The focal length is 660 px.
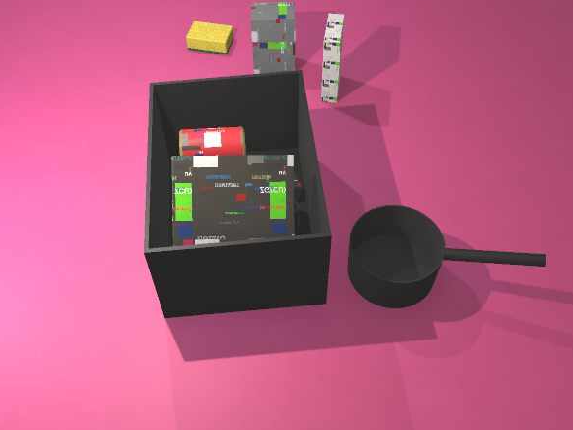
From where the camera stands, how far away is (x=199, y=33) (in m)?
1.653

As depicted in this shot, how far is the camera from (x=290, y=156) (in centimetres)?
110.2

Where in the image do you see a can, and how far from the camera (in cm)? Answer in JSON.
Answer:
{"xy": [212, 142], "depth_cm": 121.3}

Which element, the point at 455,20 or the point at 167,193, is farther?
the point at 455,20

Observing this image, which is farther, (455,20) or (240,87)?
(455,20)

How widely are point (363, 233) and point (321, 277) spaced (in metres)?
0.173

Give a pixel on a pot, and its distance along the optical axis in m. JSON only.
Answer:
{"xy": [408, 256], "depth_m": 1.296}

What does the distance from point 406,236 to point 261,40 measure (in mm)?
579

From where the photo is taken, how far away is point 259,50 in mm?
1555

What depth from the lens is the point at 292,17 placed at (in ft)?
4.880

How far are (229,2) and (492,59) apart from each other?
71.1 centimetres

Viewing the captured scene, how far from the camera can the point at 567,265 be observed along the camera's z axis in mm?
1287

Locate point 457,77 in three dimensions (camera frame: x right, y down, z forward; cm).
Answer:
(41.2, -33.2, 160.5)

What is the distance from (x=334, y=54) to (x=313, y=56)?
0.725 feet

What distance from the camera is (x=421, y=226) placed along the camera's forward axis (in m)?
1.265

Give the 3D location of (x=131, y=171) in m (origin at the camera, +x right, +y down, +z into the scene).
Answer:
(-0.338, -0.095, 1.435)

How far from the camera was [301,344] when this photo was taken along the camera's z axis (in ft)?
3.904

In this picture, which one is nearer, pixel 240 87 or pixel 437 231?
pixel 437 231

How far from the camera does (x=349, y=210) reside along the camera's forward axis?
1368 mm

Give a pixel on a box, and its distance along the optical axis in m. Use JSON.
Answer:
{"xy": [272, 36], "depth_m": 1.523}
